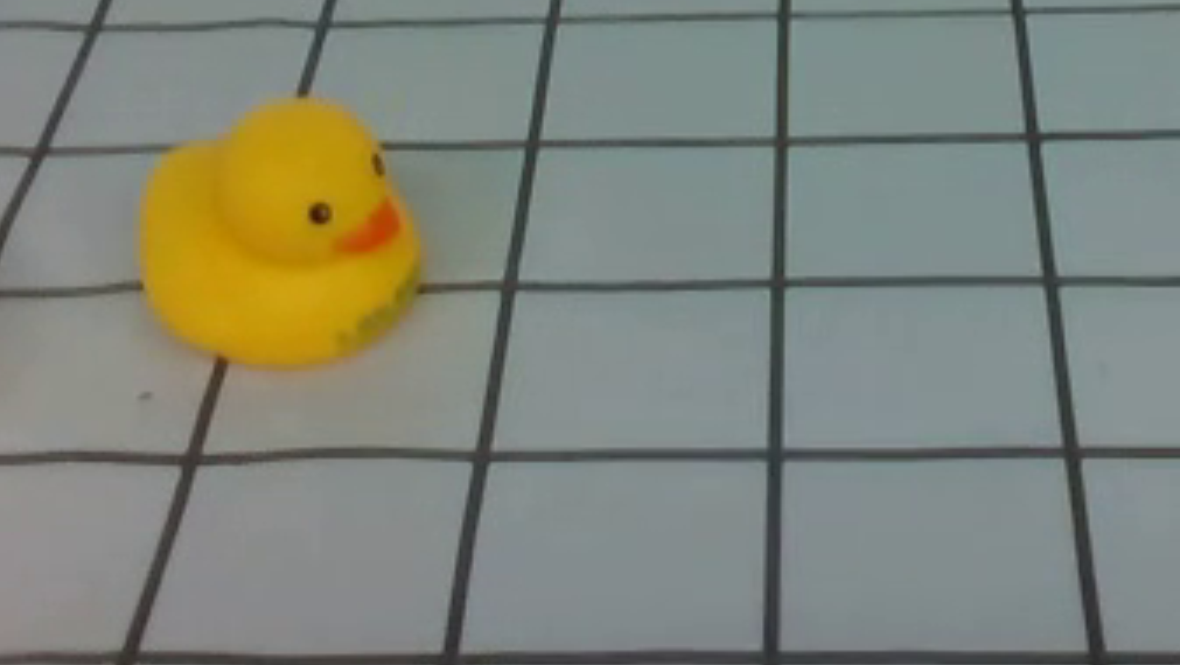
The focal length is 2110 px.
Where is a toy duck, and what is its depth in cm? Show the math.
Pixel: (278, 232)
Endpoints: (148, 298), (389, 193)
Apparent size = √((389 − 148)² + (298 − 193)²) = 263 px
Physical size ≈ 3.9 cm
Distance = focal length × physical size ÷ apparent size = 2110 × 3.9 ÷ 263 = 31.3 cm
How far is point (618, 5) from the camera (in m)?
0.375
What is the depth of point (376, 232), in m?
0.307
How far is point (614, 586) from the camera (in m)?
0.280
